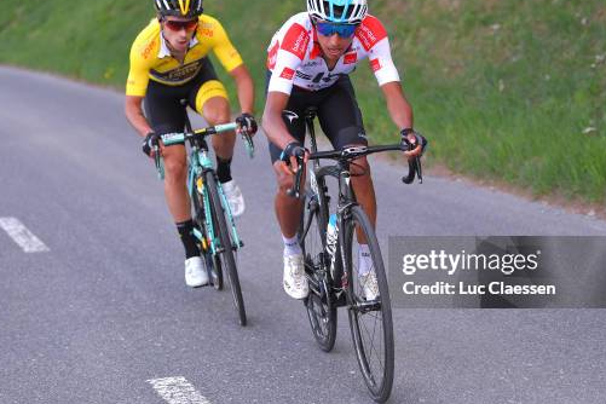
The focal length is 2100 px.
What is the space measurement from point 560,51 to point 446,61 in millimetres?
4921

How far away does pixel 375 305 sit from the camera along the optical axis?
9.68 metres

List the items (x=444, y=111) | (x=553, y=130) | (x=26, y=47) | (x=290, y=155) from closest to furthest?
(x=290, y=155)
(x=553, y=130)
(x=444, y=111)
(x=26, y=47)

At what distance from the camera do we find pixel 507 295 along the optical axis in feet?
43.2

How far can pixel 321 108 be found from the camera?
12106 millimetres

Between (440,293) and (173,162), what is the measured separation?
1.95m

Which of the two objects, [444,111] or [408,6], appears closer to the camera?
[444,111]

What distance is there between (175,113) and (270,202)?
232 inches

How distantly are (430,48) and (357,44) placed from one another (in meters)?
20.5

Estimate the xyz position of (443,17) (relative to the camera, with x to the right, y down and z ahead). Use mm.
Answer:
(2193, -2883, 32747)

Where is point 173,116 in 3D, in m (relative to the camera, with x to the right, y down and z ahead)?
(-0.89, -0.58, 14.36)

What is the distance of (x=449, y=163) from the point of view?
22.4m

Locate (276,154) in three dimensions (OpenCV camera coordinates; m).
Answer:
(-0.15, -0.27, 11.86)

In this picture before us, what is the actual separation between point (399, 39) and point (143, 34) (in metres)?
20.7

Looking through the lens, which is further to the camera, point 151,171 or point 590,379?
point 151,171

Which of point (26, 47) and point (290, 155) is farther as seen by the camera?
point (26, 47)

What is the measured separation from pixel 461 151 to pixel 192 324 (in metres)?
9.91

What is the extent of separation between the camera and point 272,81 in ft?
36.3

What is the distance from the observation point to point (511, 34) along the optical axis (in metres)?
28.1

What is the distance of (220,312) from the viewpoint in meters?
13.4

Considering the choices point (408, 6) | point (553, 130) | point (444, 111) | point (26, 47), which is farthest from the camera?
point (26, 47)

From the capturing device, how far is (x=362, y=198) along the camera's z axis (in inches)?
434

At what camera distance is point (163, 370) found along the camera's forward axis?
11.1m
